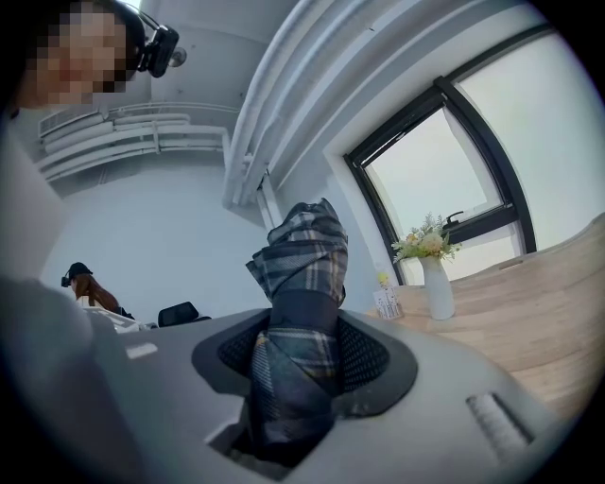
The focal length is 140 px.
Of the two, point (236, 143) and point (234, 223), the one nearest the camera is point (236, 143).
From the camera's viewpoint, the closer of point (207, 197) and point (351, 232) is point (351, 232).
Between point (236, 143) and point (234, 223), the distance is 3.1ft.
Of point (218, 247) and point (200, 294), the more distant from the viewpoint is point (218, 247).
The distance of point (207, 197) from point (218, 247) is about 2.1ft.
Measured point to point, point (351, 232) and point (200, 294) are 4.7ft apart.
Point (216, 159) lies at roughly 5.5ft from the camera.
